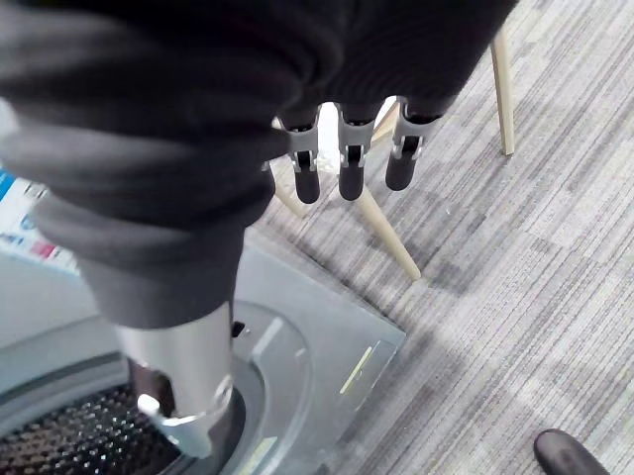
Pixel column 306, row 369 lies at roughly 0.386 metres from the camera.
In the real scene, pixel column 470, row 246 and pixel column 538, row 261 are separated by 0.112 metres, point to point.
The depth at pixel column 335, row 301 is 0.366 metres.
Straight-line distance, pixel column 335, row 301 to pixel column 589, row 196: 0.537 metres.
The depth of pixel column 589, row 196 is 0.557 metres.
